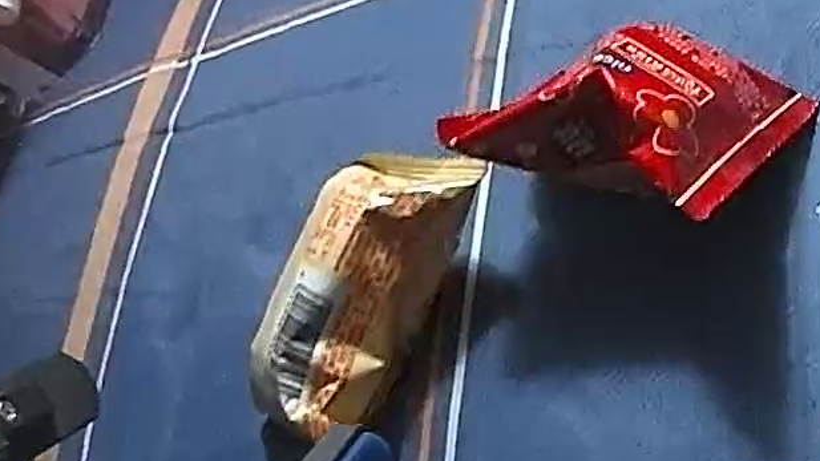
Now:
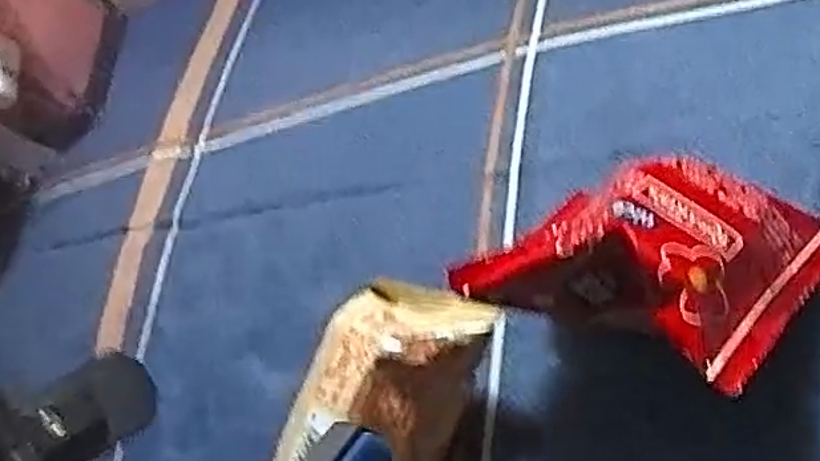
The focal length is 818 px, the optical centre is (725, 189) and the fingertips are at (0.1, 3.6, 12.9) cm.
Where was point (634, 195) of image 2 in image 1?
[613, 49]
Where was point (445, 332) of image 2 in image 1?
[432, 188]
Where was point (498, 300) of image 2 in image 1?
[483, 154]
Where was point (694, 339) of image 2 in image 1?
[665, 170]
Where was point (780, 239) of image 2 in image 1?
[750, 101]
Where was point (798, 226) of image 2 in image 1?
[766, 92]
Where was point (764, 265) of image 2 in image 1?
[734, 119]
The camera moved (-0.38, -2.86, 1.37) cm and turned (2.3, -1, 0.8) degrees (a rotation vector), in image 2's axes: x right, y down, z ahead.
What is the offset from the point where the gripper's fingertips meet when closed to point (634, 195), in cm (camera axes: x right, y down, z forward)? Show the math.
Same point in image 1: (613, 49)
Lens distortion: small
With the camera's turn undone = (613, 49) rotated by (-2.3, 1, -0.8) degrees = (626, 84)
Parallax in y = 84 − 195 = -111 px
Pixels from centre = 84 − 189 = -105 px
Depth = (focal length × move down − pixels from centre × move ahead) / parallax = (818 × (-2.86) − (-105) × 1.37) / (-111) = (-2339.48 − (-143.85)) / (-111) = -2195.63 / (-111) = 19.8 cm
Right of the camera = (x − centre x) × depth / focal length = (634 − 725) × 19.8 / 818 = -2.2 cm
Down from the camera = (y − centre y) × depth / focal length = (195 − 189) × 19.8 / 818 = 0.1 cm
From the fingertips = (right, down, depth) − fingertips = (-2.2, 0.1, 19.8) − (0.1, 3.6, 12.9) = (-2.3, -3.5, 6.9) cm
Between the fingers? no
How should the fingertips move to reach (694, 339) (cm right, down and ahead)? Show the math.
Same point in image 1: (665, 170)
Lens distortion: small
With the camera's turn undone = (665, 170) rotated by (-2.3, 1, -0.8) degrees = (679, 204)
Parallax in y = 204 − 339 = -135 px
Pixels from centre = 204 − 189 = 15 px
Depth = (focal length × move down − pixels from centre × move ahead) / parallax = (818 × (-2.86) − 15 × 1.37) / (-135) = (-2339.48 − 20.55) / (-135) = -2360.03 / (-135) = 17.5 cm
Right of the camera = (x − centre x) × depth / focal length = (694 − 725) × 17.5 / 818 = -0.7 cm
Down from the camera = (y − centre y) × depth / focal length = (339 − 189) × 17.5 / 818 = 3.2 cm
From the fingertips = (right, down, depth) − fingertips = (-0.7, 3.2, 17.5) − (0.1, 3.6, 12.9) = (-0.8, -0.4, 4.6) cm
Between the fingers? no
